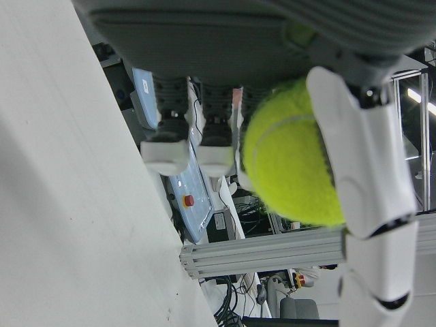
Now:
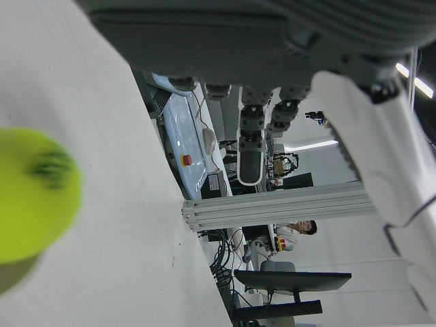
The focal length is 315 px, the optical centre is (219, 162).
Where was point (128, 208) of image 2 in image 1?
[115, 260]
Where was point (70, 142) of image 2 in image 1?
[47, 195]
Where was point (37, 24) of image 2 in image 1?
[15, 79]
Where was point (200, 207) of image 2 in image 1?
[200, 253]
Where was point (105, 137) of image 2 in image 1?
[90, 186]
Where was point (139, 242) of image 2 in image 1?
[128, 297]
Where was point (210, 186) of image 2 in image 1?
[216, 225]
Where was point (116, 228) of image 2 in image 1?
[99, 284]
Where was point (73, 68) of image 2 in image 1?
[56, 119]
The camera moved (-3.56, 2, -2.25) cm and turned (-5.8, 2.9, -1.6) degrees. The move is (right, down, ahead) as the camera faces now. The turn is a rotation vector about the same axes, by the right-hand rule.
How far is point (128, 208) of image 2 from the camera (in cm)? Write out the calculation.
In image 1: (115, 260)
Lens distortion: small
Without the rotation = (115, 260) rotated by (5.8, -2.9, 1.6) degrees = (98, 224)
Disparity in x = 98 - 128 = -30 px
Pixels from centre = 98 - 219 = -121 px
Depth = (focal length · move right - pixels from centre · move ahead) / disparity = (315 · (-3.56) - (-121) · (-2.25)) / (-30) = (-1121.4 - 272.25) / (-30) = -1393.65 / (-30) = 46.5 cm
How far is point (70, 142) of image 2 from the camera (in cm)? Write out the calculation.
In image 1: (47, 195)
Lens distortion: small
Without the rotation = (47, 195) rotated by (5.8, -2.9, 1.6) degrees = (26, 158)
Disparity in x = 26 - 70 = -44 px
Pixels from centre = 26 - 219 = -193 px
Depth = (focal length · move right - pixels from centre · move ahead) / disparity = (315 · (-3.56) - (-193) · (-2.25)) / (-44) = (-1121.4 - 434.25) / (-44) = -1555.65 / (-44) = 35.4 cm
